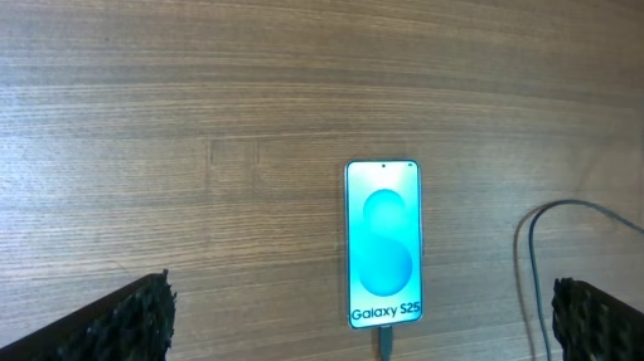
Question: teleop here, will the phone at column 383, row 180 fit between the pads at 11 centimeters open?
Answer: yes

